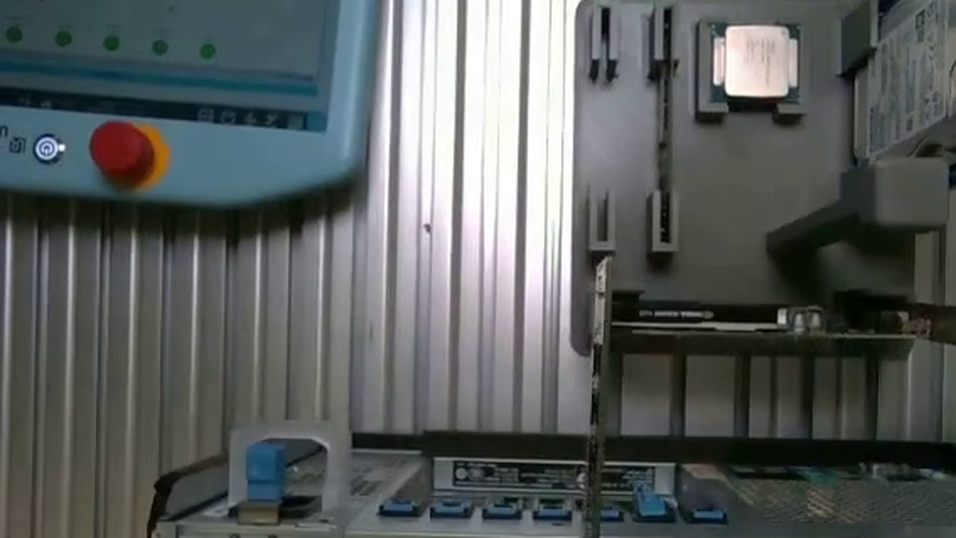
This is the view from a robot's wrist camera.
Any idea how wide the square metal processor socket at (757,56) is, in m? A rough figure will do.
0.05 m wide.

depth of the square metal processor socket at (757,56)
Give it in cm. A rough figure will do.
About 39 cm from the camera.

